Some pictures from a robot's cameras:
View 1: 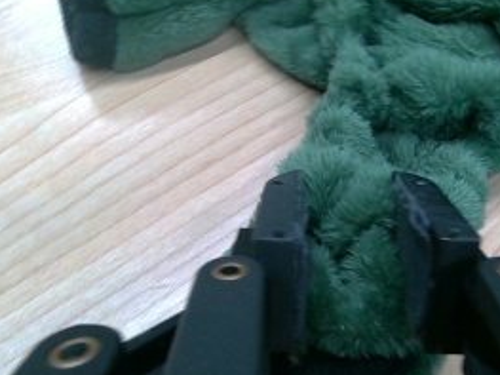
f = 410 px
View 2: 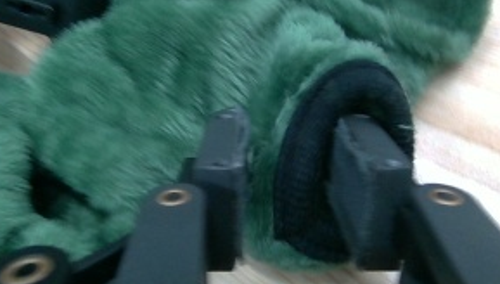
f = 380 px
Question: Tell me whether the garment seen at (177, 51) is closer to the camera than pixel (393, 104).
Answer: no

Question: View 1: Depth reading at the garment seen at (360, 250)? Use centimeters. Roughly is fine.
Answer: 9 cm

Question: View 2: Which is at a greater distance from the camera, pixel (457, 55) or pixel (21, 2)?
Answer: pixel (21, 2)

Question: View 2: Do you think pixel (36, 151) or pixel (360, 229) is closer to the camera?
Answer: pixel (360, 229)

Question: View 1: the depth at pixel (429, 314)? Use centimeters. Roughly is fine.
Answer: 7 cm

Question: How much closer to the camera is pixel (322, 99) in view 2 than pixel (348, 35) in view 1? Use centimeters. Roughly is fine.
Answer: 5 cm

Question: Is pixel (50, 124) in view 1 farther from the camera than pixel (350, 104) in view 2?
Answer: yes

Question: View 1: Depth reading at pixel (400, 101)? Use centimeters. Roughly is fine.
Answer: 11 cm

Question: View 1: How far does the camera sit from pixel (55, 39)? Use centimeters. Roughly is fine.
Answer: 15 cm

